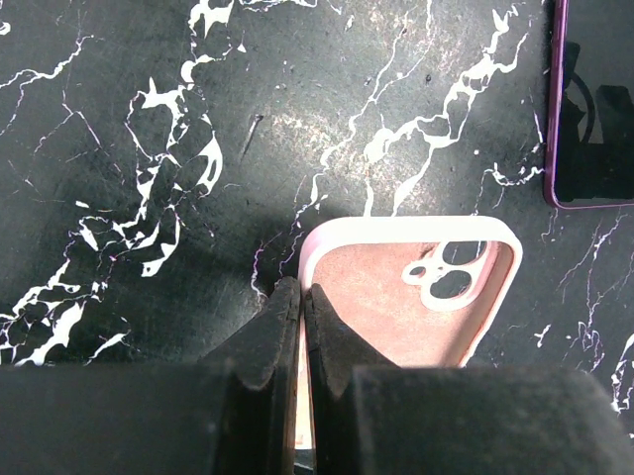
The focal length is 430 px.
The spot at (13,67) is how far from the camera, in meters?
around 0.191 m
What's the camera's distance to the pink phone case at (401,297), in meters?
around 0.163 m
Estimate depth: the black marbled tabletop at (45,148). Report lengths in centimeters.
around 19.8 cm
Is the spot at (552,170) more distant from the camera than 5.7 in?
yes
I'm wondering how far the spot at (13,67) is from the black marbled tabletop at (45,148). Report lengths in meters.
around 0.038 m
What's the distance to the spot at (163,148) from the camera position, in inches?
around 8.2 in
